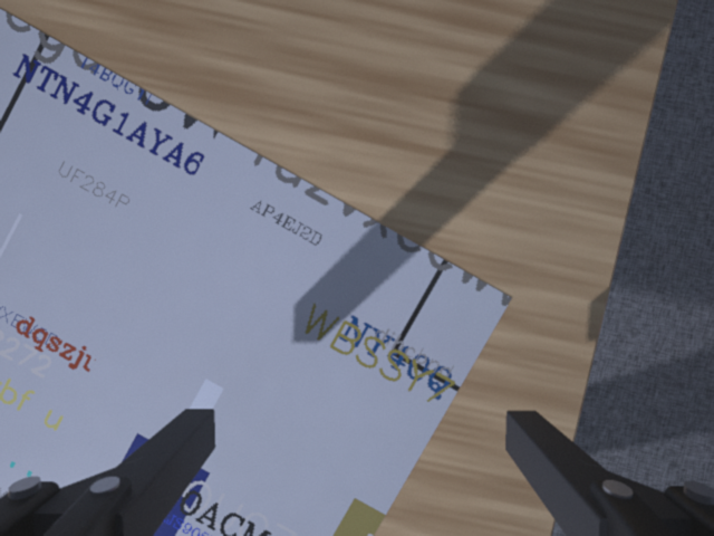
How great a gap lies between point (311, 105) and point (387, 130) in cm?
2.6

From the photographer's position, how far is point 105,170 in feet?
0.40

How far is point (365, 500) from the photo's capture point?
12.7 centimetres

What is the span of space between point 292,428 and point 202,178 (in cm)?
8.8

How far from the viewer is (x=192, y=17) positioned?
12.1 centimetres

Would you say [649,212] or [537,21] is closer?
[537,21]

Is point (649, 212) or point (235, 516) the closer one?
point (235, 516)

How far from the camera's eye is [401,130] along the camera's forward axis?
0.401 ft

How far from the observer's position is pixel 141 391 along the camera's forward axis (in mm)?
126

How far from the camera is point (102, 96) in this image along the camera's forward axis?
0.401 feet

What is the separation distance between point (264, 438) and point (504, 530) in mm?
87

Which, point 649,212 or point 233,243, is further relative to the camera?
point 649,212

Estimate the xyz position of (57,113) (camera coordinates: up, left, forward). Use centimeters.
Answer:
(5.1, 9.8, 12.3)

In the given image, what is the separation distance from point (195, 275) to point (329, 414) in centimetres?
6.5

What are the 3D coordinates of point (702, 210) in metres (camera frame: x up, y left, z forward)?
(0.131, -0.790, 0.858)

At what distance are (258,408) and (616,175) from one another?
0.14 meters

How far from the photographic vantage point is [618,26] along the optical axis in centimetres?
12.1

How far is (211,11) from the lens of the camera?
0.12 metres

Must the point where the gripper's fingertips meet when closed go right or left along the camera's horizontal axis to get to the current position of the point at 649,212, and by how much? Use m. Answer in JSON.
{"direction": "right", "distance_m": 0.670}

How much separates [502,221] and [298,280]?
7.0cm

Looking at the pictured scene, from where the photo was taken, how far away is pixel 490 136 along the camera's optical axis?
122 mm

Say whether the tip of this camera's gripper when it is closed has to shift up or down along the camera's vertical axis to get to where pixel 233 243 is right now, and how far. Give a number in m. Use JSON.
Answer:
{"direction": "up", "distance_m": 0.055}

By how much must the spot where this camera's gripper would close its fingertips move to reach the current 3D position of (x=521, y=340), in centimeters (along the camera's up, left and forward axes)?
(2.3, -5.4, 1.6)

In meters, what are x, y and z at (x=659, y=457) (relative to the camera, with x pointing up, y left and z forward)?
(-0.445, -0.712, 0.882)

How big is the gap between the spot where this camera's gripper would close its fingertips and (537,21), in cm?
13.9
